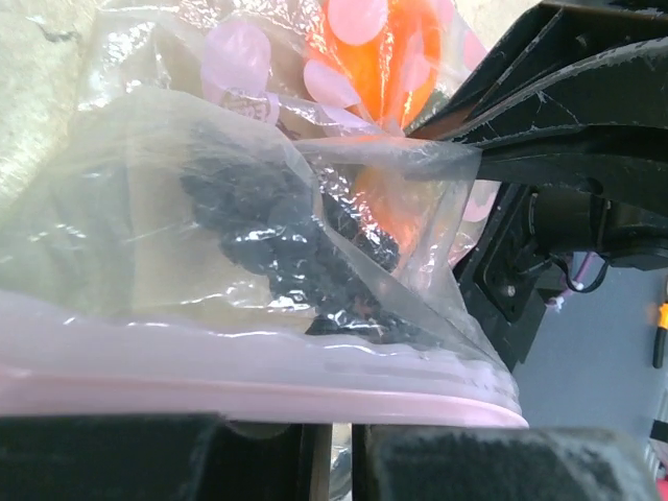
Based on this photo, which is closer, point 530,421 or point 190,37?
point 190,37

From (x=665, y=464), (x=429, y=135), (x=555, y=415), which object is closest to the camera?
(x=429, y=135)

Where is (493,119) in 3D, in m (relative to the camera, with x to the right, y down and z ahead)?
(0.052, -0.043, 0.144)

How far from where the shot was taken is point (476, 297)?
0.363 m

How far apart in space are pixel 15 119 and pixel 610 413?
634mm

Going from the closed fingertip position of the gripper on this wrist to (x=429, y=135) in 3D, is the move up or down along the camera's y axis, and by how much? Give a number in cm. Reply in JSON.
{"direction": "up", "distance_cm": 7.1}

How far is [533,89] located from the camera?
129mm

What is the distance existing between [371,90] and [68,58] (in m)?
0.128

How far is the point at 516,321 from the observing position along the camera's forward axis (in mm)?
395

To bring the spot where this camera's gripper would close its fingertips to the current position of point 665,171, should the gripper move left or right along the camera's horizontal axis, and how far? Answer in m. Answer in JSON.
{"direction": "right", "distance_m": 0.080}

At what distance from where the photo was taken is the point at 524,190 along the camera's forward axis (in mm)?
392

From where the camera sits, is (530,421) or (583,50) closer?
(583,50)

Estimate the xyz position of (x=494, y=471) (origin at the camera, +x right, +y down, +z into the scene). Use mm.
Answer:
(11, 15, 30)

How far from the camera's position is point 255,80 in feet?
0.653

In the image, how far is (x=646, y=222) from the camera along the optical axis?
29.9cm

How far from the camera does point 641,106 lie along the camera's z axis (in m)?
0.102

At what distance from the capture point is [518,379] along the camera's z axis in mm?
400

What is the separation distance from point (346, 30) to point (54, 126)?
130 mm

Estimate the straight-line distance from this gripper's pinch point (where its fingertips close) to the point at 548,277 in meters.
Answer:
0.343

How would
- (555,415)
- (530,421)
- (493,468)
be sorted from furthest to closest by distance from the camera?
1. (555,415)
2. (530,421)
3. (493,468)

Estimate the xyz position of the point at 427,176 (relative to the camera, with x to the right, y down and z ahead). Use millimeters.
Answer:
(35, -27, 165)

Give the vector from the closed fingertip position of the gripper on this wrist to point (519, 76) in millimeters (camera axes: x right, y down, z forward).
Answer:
(60, -85, 3)

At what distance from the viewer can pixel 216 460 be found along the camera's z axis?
3.4 centimetres

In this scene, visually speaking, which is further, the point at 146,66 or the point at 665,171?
the point at 146,66

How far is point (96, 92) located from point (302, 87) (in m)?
0.090

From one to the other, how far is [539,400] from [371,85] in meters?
0.359

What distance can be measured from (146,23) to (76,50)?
31 mm
